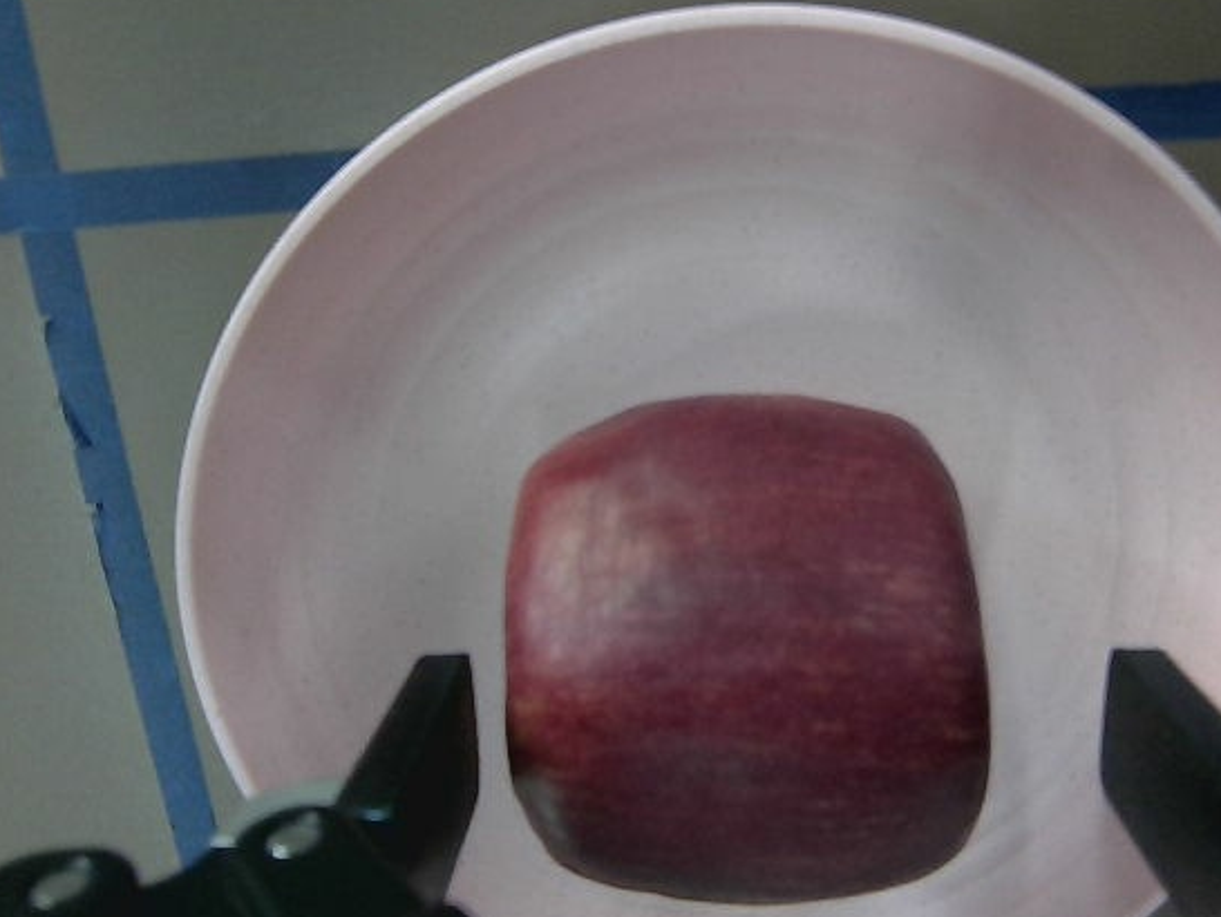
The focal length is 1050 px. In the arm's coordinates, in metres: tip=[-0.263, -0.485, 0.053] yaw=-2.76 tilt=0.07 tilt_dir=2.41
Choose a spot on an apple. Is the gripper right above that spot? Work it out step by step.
Apple: pixel (745, 660)
Spot straight below the gripper: (786, 681)
Error right in the image ≈ -0.007 m
Error up in the image ≈ 0.019 m
Image right, in the arm's axes = (cos(yaw), sin(yaw)) = (cos(-2.76), sin(-2.76)) = (-0.928, -0.372)
Image up, in the arm's axes = (-sin(yaw), cos(yaw)) = (0.372, -0.928)
Move = error right × image right + error up × image up = -0.007 × (-0.928, -0.372) + 0.019 × (0.372, -0.928) = (0.014, -0.015) m
Goal = tip + move = (-0.263, -0.485) + (0.014, -0.015) = (-0.249, -0.500) m
Distance to move = √(0.014² + (-0.015)²) = 0.021 m
Lined up (within 0.02 m)? 0.021 ≥ 0.02, so no
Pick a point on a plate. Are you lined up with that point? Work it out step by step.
Plate: pixel (850, 206)
Spot straight below the gripper: (786, 681)
Error right in the image ≈ 0.015 m
Error up in the image ≈ 0.069 m
Image right, in the arm's axes = (cos(yaw), sin(yaw)) = (cos(-2.76), sin(-2.76)) = (-0.928, -0.372)
Image up, in the arm's axes = (-sin(yaw), cos(yaw)) = (0.372, -0.928)
Move = error right × image right + error up × image up = 0.015 × (-0.928, -0.372) + 0.069 × (0.372, -0.928) = (0.012, -0.070) m
Goal = tip + move = (-0.263, -0.485) + (0.012, -0.070) = (-0.251, -0.555) m
Distance to move = √(0.012² + (-0.070)²) = 0.071 m
Lined up (within 0.02 m)? 0.071 ≥ 0.02, so no
